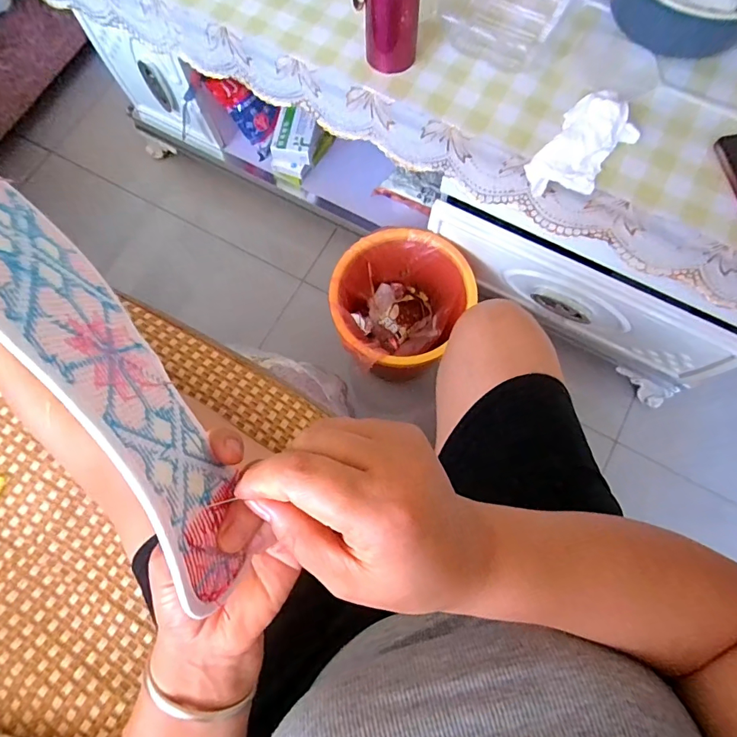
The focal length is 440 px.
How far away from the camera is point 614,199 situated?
1.793ft

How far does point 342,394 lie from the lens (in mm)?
828

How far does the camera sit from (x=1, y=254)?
165 millimetres

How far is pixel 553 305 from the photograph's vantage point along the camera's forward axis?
0.793 meters

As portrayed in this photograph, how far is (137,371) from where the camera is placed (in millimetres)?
205

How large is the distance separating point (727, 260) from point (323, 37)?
61.6cm

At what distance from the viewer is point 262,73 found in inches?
26.49

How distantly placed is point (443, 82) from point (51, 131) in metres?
1.230

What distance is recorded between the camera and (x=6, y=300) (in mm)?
155

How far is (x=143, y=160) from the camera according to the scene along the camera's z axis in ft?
4.728

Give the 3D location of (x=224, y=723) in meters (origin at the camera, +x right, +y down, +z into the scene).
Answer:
(-0.085, 0.211, 0.259)

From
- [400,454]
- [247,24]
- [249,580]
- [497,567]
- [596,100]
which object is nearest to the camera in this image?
[400,454]

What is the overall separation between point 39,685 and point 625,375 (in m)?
1.083

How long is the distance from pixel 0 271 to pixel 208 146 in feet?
3.270

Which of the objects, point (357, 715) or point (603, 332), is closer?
point (357, 715)

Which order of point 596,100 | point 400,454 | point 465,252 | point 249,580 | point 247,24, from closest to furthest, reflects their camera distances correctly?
point 400,454
point 249,580
point 596,100
point 247,24
point 465,252

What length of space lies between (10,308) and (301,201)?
0.952m

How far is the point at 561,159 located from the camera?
539 mm

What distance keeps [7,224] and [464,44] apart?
645mm

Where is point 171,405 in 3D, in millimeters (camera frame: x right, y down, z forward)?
(-97, 18, 216)

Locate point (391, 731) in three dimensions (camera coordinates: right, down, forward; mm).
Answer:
(12, 191, 230)

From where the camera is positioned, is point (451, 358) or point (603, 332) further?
point (603, 332)

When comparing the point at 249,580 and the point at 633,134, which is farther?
the point at 633,134
